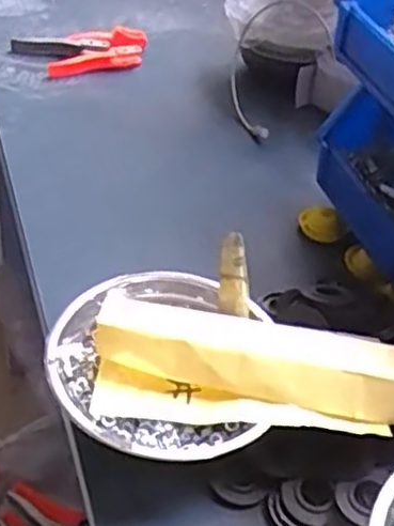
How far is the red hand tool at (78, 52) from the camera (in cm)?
95.7
